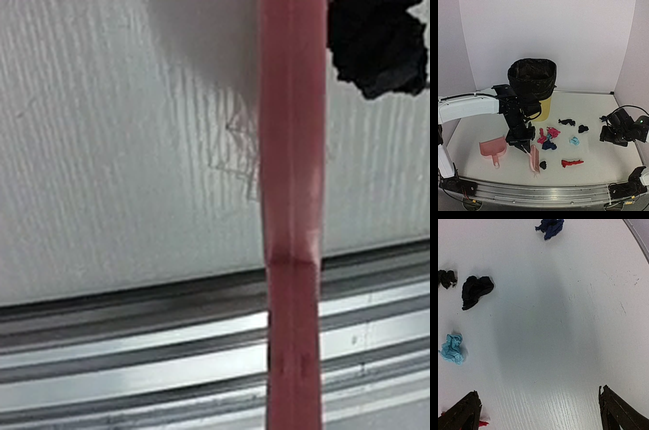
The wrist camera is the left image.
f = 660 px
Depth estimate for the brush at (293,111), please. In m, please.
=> 0.102 m
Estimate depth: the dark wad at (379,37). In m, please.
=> 0.193 m
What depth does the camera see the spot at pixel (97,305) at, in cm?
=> 26.2 cm
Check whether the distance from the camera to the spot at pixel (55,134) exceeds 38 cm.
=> no
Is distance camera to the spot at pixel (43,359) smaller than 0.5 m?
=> yes
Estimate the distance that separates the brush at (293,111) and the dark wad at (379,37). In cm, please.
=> 10.5 cm
